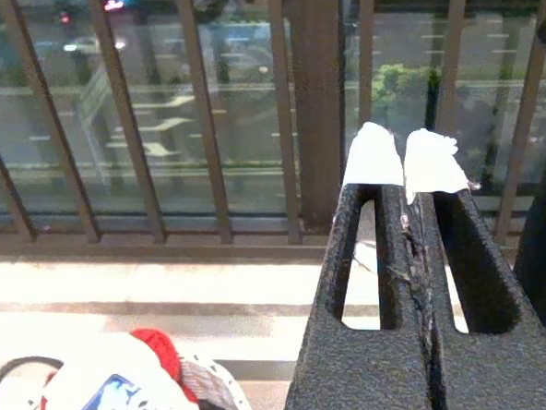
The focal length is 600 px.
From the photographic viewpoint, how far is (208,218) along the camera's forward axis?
1214mm

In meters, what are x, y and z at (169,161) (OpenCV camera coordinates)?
(-0.190, -0.084, 1.150)

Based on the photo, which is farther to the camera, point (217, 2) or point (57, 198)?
point (57, 198)

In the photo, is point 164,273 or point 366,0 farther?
point 164,273

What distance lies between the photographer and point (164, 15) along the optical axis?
92.5 centimetres

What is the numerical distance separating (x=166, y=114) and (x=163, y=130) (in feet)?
0.135

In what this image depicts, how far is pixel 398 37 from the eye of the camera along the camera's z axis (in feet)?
2.873

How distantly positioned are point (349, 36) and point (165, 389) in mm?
565

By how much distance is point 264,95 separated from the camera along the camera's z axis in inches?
39.73

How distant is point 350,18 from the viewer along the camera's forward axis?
0.870 metres

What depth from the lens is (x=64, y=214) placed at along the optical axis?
127.6cm

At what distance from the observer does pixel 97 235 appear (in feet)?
4.089

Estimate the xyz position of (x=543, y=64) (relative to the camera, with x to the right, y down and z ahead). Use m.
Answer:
(0.423, -0.219, 0.865)

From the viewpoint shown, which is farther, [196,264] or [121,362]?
[196,264]

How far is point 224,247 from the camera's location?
1195mm

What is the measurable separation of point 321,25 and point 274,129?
246mm

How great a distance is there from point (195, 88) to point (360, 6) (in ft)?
1.050

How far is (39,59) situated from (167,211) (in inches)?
14.70

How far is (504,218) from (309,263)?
0.391 meters

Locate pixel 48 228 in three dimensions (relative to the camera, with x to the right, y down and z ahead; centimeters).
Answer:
(-45.0, 4.5, 127.6)

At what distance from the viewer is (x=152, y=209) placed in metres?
1.215
